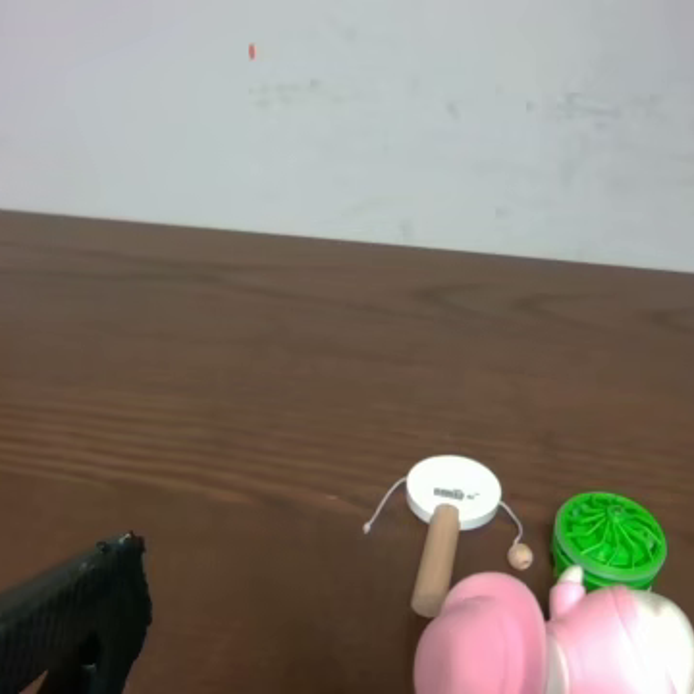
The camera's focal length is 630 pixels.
If the image gets a direction arrow showing which way the green round ridged toy located at (608, 531) must move to reach the gripper, does it point left or right?
Answer: left
If the green round ridged toy located at (608, 531) were slid right in the camera's view with the gripper held still, would the two get closer?
Answer: no
